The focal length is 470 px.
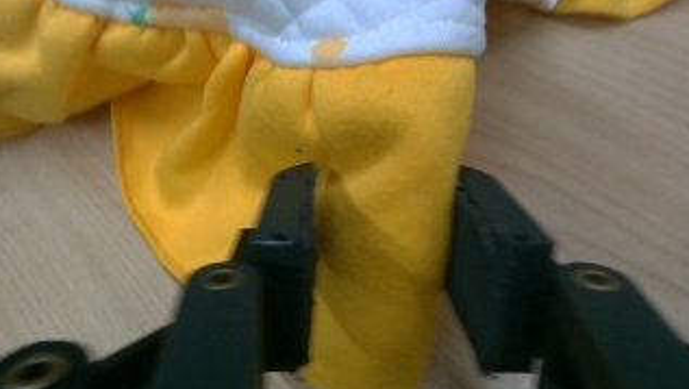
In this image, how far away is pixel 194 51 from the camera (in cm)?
14.0

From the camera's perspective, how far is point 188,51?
0.463ft

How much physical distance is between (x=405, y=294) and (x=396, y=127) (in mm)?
31

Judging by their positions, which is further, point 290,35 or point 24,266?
point 24,266

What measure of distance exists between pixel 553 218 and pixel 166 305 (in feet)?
0.363

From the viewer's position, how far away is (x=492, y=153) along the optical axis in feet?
0.464

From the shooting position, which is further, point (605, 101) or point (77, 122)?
point (77, 122)

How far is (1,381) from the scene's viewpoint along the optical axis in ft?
0.179

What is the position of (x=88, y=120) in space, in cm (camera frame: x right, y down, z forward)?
(-9.9, -2.8, 17.8)

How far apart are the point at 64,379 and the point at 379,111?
62 millimetres

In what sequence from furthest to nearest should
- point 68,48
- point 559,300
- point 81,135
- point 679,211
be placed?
1. point 81,135
2. point 68,48
3. point 679,211
4. point 559,300

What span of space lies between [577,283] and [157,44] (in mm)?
132

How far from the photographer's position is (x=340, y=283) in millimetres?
92

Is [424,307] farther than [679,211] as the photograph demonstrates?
No

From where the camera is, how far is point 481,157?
14.2cm

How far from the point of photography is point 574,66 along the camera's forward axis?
0.152 m

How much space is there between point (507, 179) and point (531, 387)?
5.5 centimetres

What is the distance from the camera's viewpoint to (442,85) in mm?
88

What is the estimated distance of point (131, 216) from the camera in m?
0.151

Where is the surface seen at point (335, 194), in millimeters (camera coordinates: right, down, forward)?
(-2, 0, 93)

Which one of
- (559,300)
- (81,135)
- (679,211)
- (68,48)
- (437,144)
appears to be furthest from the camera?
(81,135)

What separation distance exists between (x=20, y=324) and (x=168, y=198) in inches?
2.22

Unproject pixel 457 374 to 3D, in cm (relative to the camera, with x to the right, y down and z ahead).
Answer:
(2.7, 4.3, 11.6)
